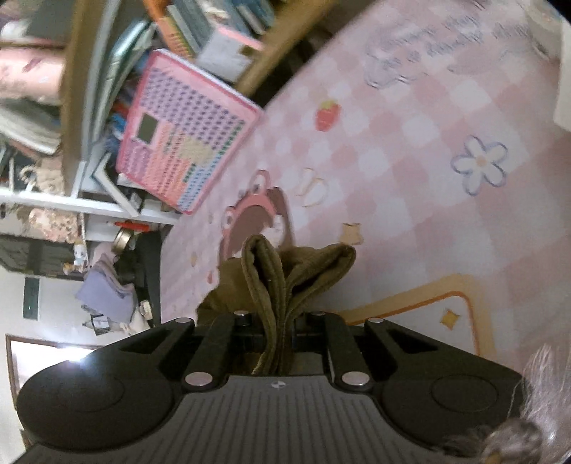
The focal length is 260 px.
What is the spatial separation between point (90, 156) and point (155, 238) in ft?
1.212

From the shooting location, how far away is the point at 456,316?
0.466 feet

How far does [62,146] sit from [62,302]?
8.695ft

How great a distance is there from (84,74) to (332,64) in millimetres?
424

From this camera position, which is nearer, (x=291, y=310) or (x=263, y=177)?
(x=291, y=310)

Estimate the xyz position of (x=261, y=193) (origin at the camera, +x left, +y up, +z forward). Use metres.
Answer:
(0.020, 0.060, 0.359)

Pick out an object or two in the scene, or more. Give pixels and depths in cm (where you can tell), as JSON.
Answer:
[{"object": "cover", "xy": [428, 142], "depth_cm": 17.1}, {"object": "garment", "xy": [285, 278]}]

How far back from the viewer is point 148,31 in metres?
0.281

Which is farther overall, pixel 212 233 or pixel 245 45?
pixel 212 233

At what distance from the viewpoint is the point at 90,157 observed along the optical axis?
636 mm

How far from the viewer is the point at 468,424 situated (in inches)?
1.30

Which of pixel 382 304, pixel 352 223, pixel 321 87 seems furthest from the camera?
pixel 321 87

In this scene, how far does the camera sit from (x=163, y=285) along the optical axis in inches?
30.82

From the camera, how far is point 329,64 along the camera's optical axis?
271mm

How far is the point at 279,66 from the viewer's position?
368mm

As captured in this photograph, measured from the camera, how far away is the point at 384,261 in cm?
19.7

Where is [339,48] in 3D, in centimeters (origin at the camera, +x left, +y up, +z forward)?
(-7.7, 23.0, 25.7)

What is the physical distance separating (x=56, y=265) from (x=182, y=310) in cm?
208.8
